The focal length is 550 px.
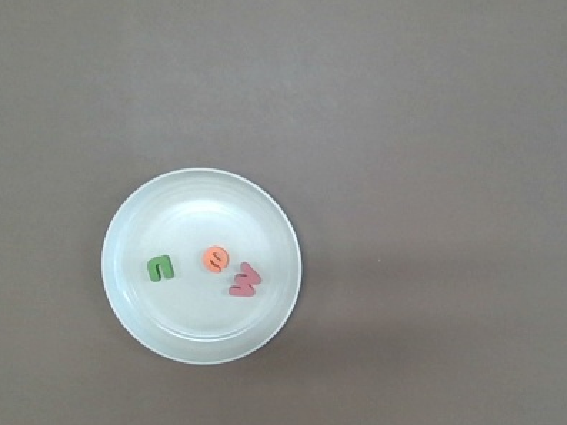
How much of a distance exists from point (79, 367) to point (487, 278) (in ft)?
1.446

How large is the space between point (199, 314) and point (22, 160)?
0.237 metres

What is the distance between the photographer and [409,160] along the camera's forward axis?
56.0 cm

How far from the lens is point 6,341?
1.897 feet

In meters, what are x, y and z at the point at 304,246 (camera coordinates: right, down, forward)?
(0.022, 0.035, 0.568)

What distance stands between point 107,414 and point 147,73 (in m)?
0.360

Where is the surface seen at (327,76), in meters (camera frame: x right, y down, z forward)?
(0.044, -0.134, 0.554)

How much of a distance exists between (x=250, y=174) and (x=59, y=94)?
0.205 metres

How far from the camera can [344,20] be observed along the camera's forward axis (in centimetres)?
55.0

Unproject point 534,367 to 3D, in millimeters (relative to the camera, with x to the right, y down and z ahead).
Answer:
(267, 165, 572)

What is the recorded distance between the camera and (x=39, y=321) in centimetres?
57.6

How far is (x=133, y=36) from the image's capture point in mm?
553

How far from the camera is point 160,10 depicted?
1.806 feet

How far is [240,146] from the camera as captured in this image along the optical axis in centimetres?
56.1

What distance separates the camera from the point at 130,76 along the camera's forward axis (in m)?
0.556

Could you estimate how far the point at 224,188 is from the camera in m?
0.556

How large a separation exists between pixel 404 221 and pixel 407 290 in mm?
72

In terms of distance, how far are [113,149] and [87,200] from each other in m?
0.059
